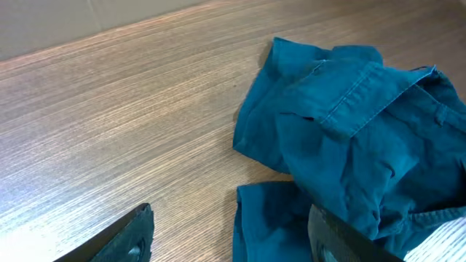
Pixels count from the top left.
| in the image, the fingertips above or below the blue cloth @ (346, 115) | below |
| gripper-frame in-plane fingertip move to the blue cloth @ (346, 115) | right by 12.3cm; down by 2.4cm |
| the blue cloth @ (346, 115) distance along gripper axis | 16.5cm |
